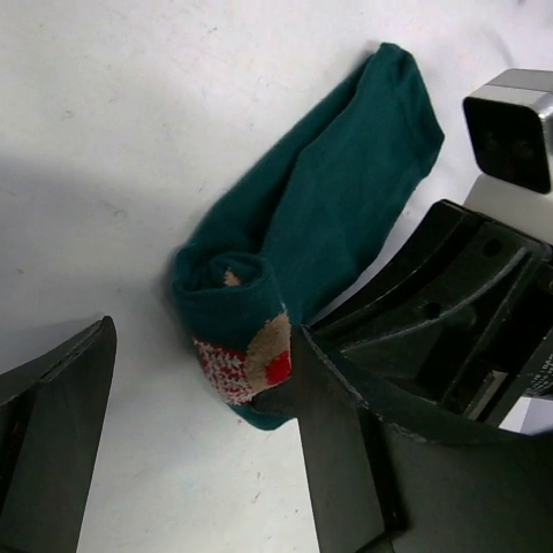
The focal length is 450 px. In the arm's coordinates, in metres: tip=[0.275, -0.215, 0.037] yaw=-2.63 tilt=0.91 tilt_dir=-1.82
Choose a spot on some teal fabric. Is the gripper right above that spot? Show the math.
Teal fabric: at (305, 221)
Where the gripper would land: (155, 310)
Offset right in the picture ≈ 0.074 m
Offset up in the picture ≈ 0.028 m
Picture right, in the arm's axes = (cos(yaw), sin(yaw)) = (cos(-2.63), sin(-2.63)) = (-0.872, -0.490)
Picture up, in the arm's axes = (-sin(yaw), cos(yaw)) = (0.490, -0.872)
Move = offset right × picture right + offset up × picture up = 0.074 × (-0.872, -0.490) + 0.028 × (0.490, -0.872) = (-0.051, -0.061) m
Goal = tip + move = (0.275, -0.215) + (-0.051, -0.061) = (0.224, -0.276) m
Distance to move = √((-0.051)² + (-0.061)²) = 0.080 m
Lined up (within 0.02 m)? 0.080 ≥ 0.02, so no
